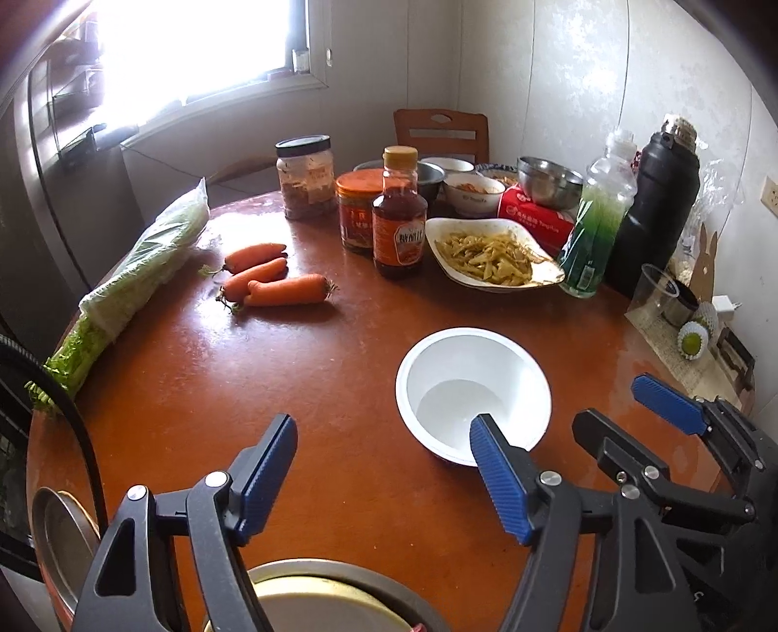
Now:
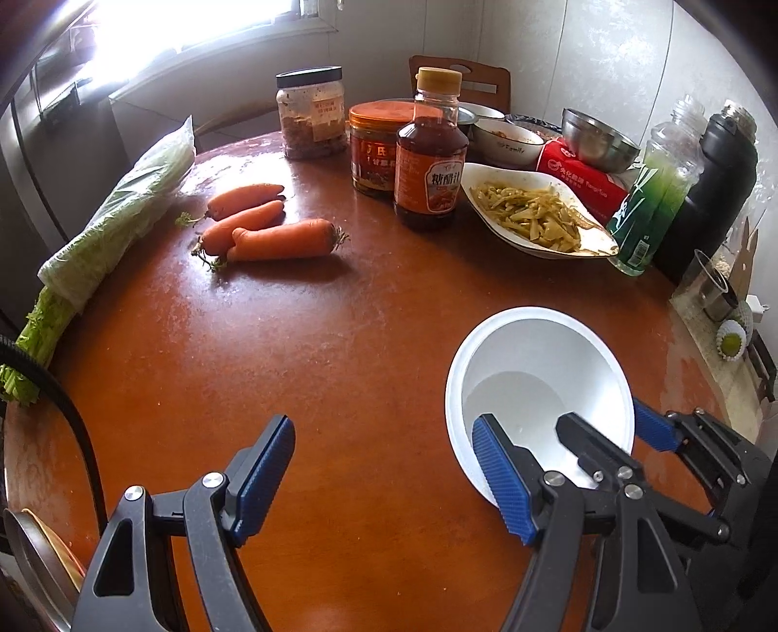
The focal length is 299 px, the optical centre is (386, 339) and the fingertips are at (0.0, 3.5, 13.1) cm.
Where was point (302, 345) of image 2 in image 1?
[304, 367]
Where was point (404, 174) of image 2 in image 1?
[378, 235]
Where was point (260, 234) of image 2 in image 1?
[270, 285]
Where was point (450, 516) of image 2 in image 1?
[416, 486]
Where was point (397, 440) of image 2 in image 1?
[376, 431]
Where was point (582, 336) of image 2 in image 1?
[507, 347]
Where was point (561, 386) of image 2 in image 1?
[499, 388]
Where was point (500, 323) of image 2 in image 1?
[438, 341]
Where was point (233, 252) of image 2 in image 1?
[248, 299]
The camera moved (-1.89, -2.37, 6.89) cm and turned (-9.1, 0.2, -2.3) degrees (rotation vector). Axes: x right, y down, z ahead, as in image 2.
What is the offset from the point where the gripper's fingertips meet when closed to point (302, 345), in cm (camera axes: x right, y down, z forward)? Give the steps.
Match in image 1: (304, 367)
Lens distortion: small
Corrected for the turn = (304, 367) rotated by (9.1, -0.2, 2.3) degrees = (303, 316)
Disparity in y = 316 − 345 = -29 px
Pixels from centre = 316 − 339 = -23 px
Depth = (focal length × move down − pixels from centre × move ahead) ÷ disparity = (299 × (-2.37) − (-23) × 6.89) ÷ (-29) = (-708.63 − (-158.47)) ÷ (-29) = -550.16 ÷ (-29) = 19.0 cm
Right of the camera ≈ -5.5 cm
Down from the camera ≈ 0.4 cm
Offset = (right, down, depth) − fingertips = (-5.5, 0.4, 19.0) − (0.0, 3.5, 13.1) = (-5.5, -3.1, 5.9) cm
Between the fingers? no
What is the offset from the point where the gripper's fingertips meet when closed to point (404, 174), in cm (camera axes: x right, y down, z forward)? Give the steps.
Match in image 1: (378, 235)
Lens distortion: too large to triangulate
Depth ≈ 22.7 cm
Right of the camera ≈ 1.6 cm
Down from the camera ≈ -14.1 cm
Offset = (right, down, depth) − fingertips = (1.6, -14.1, 22.7) − (0.0, 3.5, 13.1) = (1.6, -17.6, 9.6) cm
Between the fingers? no
